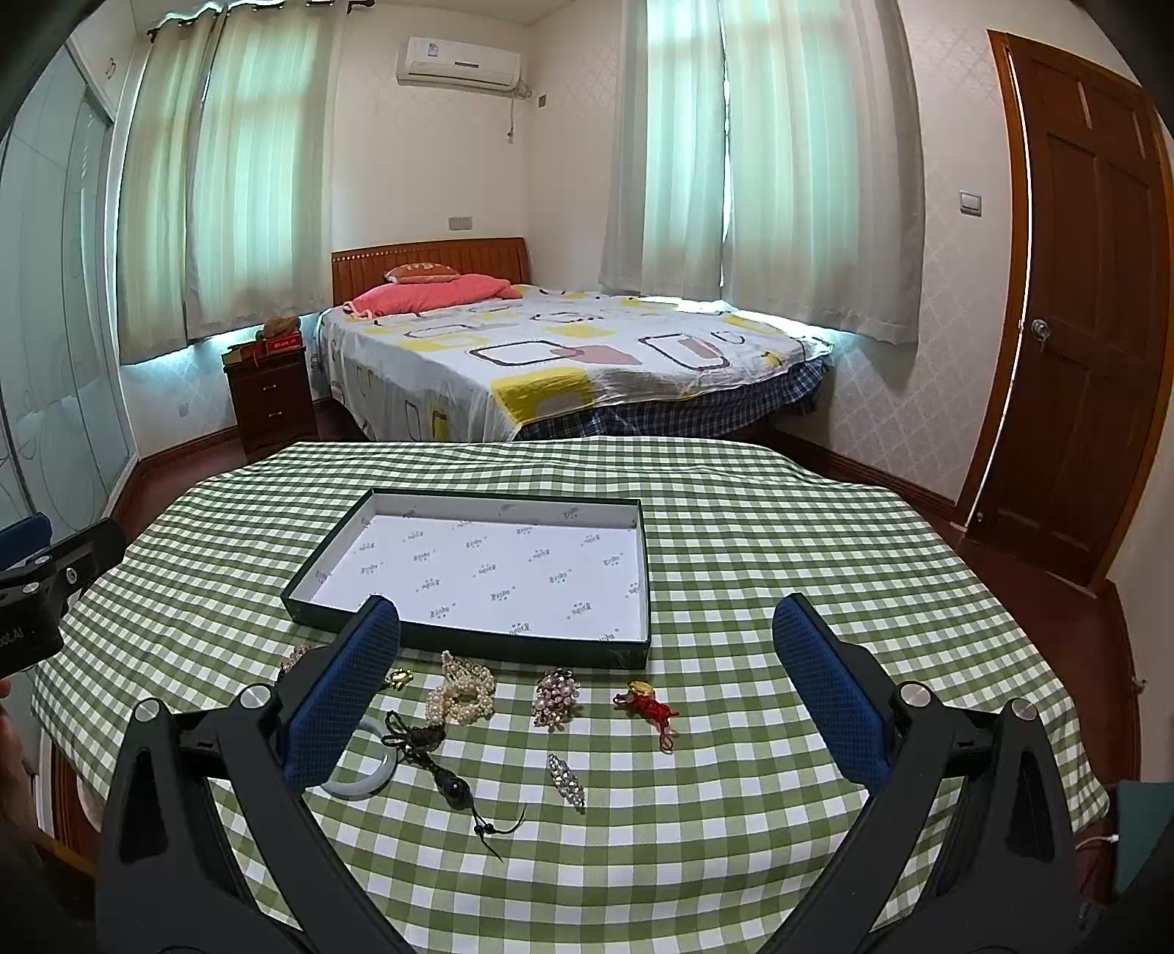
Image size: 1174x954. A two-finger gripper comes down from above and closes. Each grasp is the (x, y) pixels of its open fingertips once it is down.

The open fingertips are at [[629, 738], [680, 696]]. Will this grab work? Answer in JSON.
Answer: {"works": true}

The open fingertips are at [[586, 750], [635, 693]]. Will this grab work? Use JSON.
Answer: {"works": false, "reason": "finger_hits_object"}

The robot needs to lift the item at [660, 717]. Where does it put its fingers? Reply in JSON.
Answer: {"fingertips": [[632, 739], [678, 683]]}

